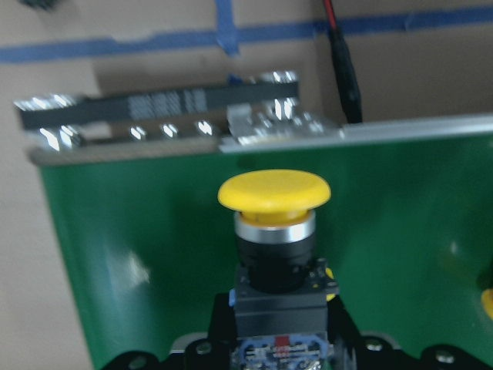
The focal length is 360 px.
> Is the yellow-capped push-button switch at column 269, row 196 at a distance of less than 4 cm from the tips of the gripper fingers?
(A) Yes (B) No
B
